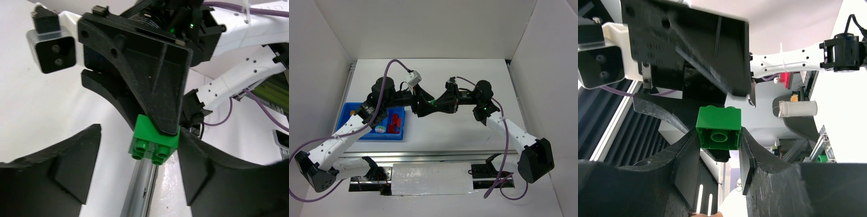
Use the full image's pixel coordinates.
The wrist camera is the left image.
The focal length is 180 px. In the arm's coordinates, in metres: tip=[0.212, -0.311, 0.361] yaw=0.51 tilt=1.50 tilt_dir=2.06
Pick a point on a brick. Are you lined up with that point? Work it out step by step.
Brick: at (153, 141)
Going straight down, the gripper lands at: (137, 129)
Error right in the image ≈ 0.005 m
Error up in the image ≈ -0.020 m
Image right, in the arm's axes = (cos(yaw), sin(yaw)) = (cos(0.51), sin(0.51)) = (0.873, 0.488)
Image up, in the arm's axes = (-sin(yaw), cos(yaw)) = (-0.488, 0.873)
Move = error right * image right + error up * image up = 0.005 * (0.873, 0.488) + (-0.020) * (-0.488, 0.873) = (0.014, -0.015) m
Goal = tip + move = (0.212, -0.311) + (0.014, -0.015) = (0.226, -0.326) m
Distance to move = sqrt(0.014^2 + (-0.015)^2) = 0.021 m
Lined up (within 0.02 m)? 0.021 >= 0.02, so no
